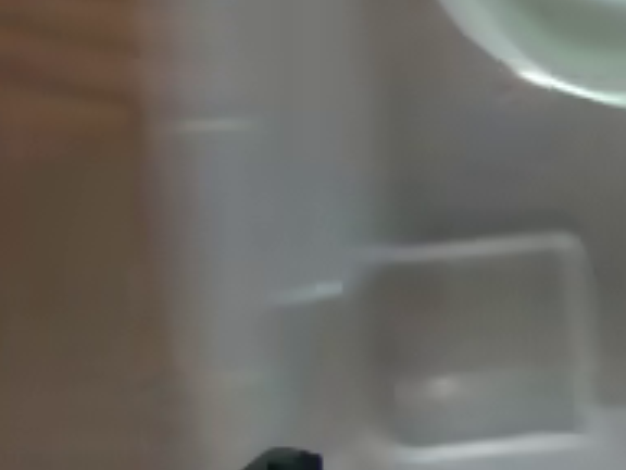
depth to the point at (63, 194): 364 millimetres.
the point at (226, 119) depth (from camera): 355 millimetres.
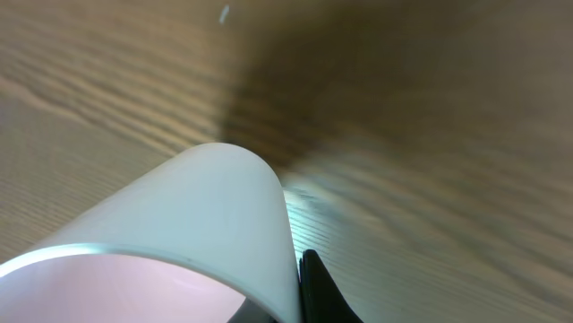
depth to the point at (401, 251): 180 millimetres.
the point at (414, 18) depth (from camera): 157 millimetres.
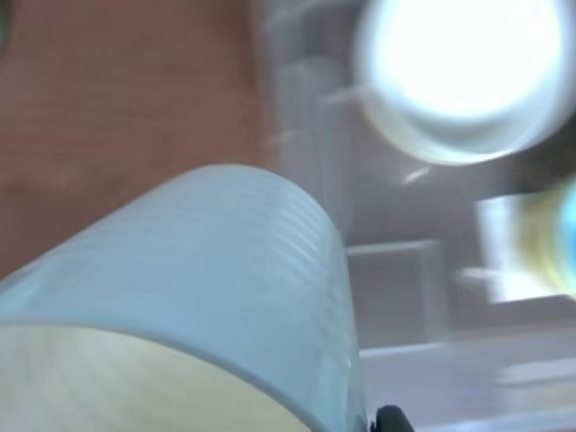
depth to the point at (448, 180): 366 millimetres.
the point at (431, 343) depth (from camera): 359 millimetres.
